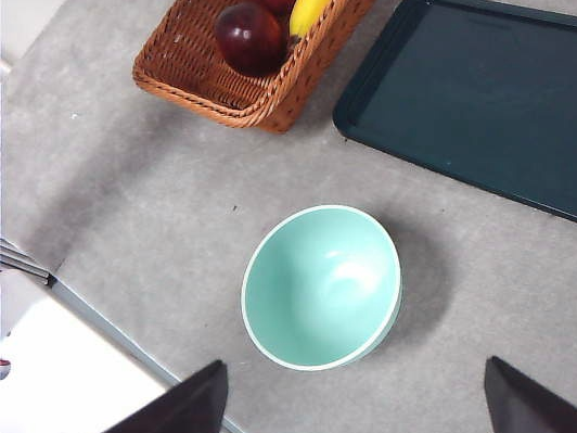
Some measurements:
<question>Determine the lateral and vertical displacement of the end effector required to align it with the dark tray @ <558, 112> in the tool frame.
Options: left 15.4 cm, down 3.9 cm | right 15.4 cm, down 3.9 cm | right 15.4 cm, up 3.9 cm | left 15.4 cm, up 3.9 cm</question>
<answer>right 15.4 cm, up 3.9 cm</answer>
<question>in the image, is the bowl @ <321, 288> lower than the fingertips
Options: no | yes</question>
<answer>no</answer>
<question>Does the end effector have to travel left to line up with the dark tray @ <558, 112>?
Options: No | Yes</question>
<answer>No</answer>
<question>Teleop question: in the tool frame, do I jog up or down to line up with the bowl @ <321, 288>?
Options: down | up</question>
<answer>down</answer>
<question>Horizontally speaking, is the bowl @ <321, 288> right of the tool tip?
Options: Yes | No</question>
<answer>No</answer>
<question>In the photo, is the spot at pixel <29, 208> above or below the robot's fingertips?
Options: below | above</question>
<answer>above</answer>
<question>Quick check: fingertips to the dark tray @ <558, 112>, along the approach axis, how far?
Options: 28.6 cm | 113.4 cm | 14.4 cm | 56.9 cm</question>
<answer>28.6 cm</answer>
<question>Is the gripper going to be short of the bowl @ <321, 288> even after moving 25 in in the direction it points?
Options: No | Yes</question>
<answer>No</answer>
